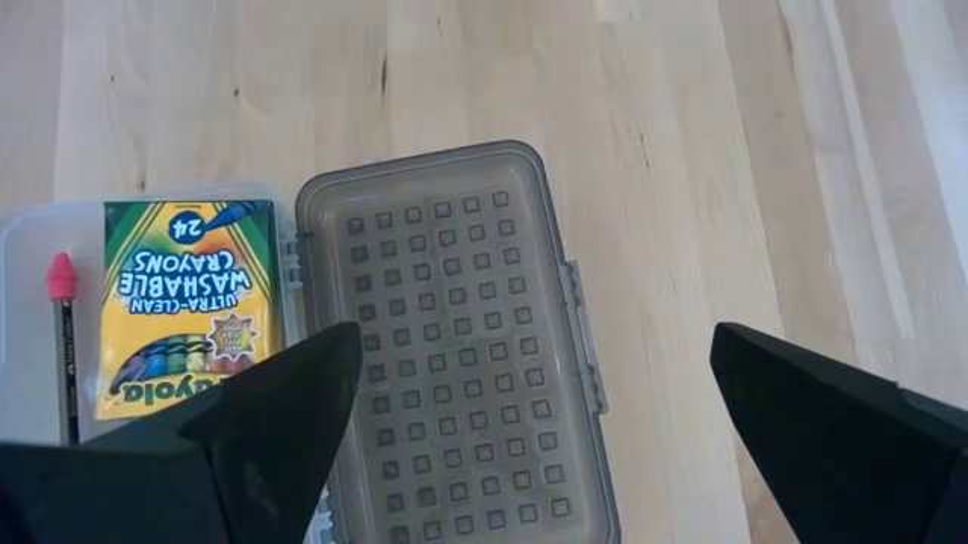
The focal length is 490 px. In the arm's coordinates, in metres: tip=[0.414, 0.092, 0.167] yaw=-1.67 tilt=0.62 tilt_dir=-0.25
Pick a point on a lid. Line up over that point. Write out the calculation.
Lid: pixel (452, 348)
Spot straight below the gripper: (469, 381)
Error right in the picture ≈ -0.009 m
Error up in the picture ≈ 0.018 m
Picture right, in the arm's axes = (cos(yaw), sin(yaw)) = (cos(-1.67), sin(-1.67)) = (-0.099, -0.995)
Picture up, in the arm's axes = (-sin(yaw), cos(yaw)) = (0.995, -0.099)
Move = error right × picture right + error up × picture up = -0.009 × (-0.099, -0.995) + 0.018 × (0.995, -0.099) = (0.019, 0.007) m
Target = tip + move = (0.414, 0.092) + (0.019, 0.007) = (0.433, 0.099) m
Distance to move = √(0.019² + 0.007²) = 0.02025 m
Lined up before moving (within 0.02 m)? 0.02025 ≥ 0.02, so no
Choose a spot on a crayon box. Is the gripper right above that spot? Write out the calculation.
Crayon box: pixel (191, 302)
Spot straight below the gripper: (469, 381)
Error right in the picture ≈ -0.130 m
Error up in the picture ≈ 0.032 m
Picture right, in the arm's axes = (cos(yaw), sin(yaw)) = (cos(-1.67), sin(-1.67)) = (-0.099, -0.995)
Picture up, in the arm's axes = (-sin(yaw), cos(yaw)) = (0.995, -0.099)
Move = error right × picture right + error up × picture up = -0.130 × (-0.099, -0.995) + 0.032 × (0.995, -0.099) = (0.045, 0.126) m
Target = tip + move = (0.414, 0.092) + (0.045, 0.126) = (0.459, 0.218) m
Distance to move = √(0.045² + 0.126²) = 0.134 m
Lined up (within 0.02 m)? 0.134 ≥ 0.02, so no
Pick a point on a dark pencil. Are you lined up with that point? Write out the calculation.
Dark pencil: pixel (64, 355)
Spot straight below the gripper: (469, 381)
Error right in the picture ≈ -0.207 m
Error up in the picture ≈ 0.011 m
Picture right, in the arm's axes = (cos(yaw), sin(yaw)) = (cos(-1.67), sin(-1.67)) = (-0.099, -0.995)
Picture up, in the arm's axes = (-sin(yaw), cos(yaw)) = (0.995, -0.099)
Move = error right × picture right + error up × picture up = -0.207 × (-0.099, -0.995) + 0.011 × (0.995, -0.099) = (0.031, 0.205) m
Target = tip + move = (0.414, 0.092) + (0.031, 0.205) = (0.445, 0.297) m
Distance to move = √(0.031² + 0.205²) = 0.207 m
Lined up (within 0.02 m)? 0.207 ≥ 0.02, so no
